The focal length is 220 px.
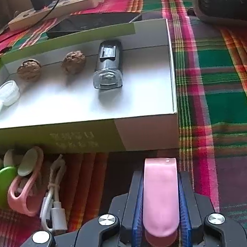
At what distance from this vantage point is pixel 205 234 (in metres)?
0.07

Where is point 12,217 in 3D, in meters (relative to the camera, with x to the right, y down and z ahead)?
(-0.090, 0.071, 0.142)

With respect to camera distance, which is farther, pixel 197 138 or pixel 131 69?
pixel 131 69

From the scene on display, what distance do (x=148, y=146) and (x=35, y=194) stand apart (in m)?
0.09

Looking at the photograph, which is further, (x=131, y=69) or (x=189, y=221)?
(x=131, y=69)

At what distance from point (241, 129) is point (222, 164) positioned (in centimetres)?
3.5

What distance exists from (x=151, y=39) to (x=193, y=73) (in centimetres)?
7.0

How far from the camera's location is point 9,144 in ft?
0.54

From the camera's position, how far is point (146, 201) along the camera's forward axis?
0.335 feet

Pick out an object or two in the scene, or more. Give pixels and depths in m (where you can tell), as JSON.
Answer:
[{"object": "white cable", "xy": [54, 197]}, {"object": "pink clip", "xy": [23, 192], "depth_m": 0.130}]

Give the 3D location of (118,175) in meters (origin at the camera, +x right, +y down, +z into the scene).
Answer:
(-0.004, 0.035, 0.146)

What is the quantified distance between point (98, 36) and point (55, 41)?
0.06 metres

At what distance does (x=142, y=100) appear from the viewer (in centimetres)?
18.6

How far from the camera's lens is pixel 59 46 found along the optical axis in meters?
0.25

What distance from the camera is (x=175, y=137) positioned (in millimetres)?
133

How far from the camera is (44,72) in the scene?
0.26m

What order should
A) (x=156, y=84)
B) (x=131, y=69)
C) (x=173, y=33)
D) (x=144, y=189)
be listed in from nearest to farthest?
1. (x=144, y=189)
2. (x=156, y=84)
3. (x=131, y=69)
4. (x=173, y=33)

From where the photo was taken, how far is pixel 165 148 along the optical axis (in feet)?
0.47
